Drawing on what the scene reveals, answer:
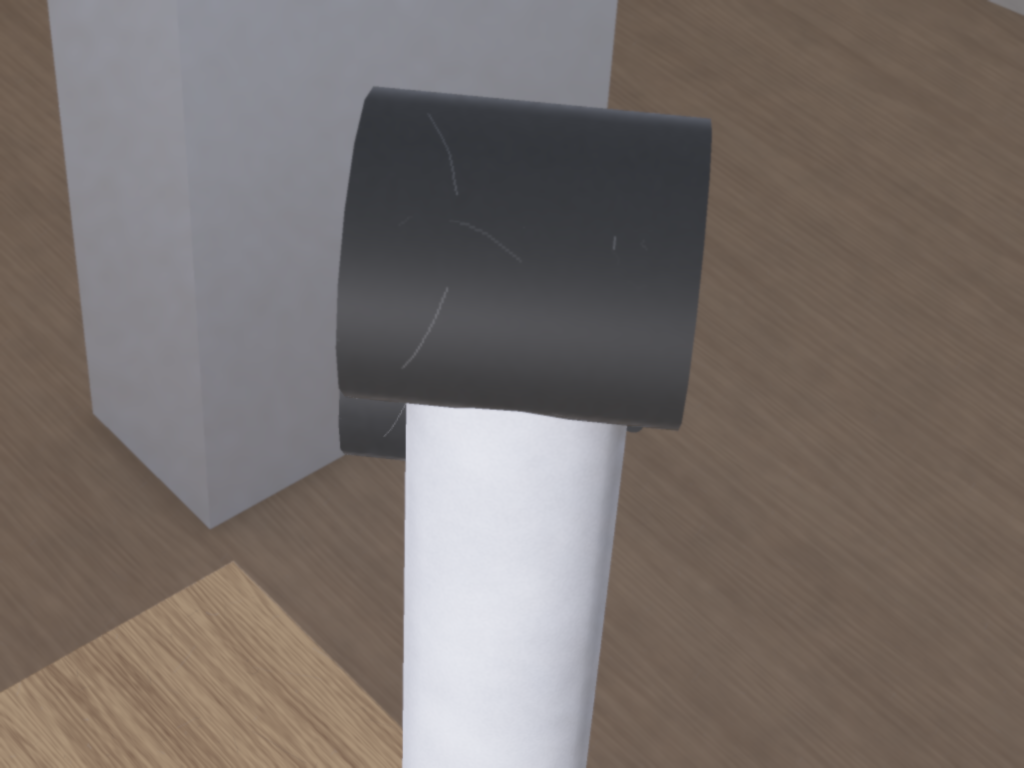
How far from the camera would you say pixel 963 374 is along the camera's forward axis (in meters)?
2.802

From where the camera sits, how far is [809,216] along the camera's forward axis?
3.015 metres

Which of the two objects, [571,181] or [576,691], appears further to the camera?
[576,691]

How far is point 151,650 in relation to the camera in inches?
51.33

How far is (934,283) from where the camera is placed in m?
2.927

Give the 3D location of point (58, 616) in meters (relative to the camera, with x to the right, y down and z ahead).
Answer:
(-0.493, 0.253, 2.447)

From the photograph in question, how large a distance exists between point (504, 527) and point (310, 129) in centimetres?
182.1

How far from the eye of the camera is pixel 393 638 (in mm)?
2447

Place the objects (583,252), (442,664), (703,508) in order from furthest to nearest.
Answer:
(703,508), (442,664), (583,252)

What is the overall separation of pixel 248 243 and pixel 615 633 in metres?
0.589

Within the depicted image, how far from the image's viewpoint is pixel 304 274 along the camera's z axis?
240.4 centimetres

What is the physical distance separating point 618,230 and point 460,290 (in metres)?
0.033

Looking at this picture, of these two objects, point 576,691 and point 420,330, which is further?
point 576,691

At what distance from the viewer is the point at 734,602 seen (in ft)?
8.233

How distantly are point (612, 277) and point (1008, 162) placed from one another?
2.784m

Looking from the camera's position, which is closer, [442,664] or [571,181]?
[571,181]

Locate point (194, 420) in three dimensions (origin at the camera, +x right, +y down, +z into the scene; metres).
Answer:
(-0.345, 0.040, 2.446)

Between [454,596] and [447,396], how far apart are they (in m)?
0.078

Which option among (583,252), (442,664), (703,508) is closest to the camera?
(583,252)

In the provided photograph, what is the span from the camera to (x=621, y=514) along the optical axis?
2.599 m

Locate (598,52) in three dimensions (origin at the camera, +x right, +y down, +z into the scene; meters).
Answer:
(0.098, -0.374, 2.536)

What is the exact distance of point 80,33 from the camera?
2246mm

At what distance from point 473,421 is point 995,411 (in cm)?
236.2
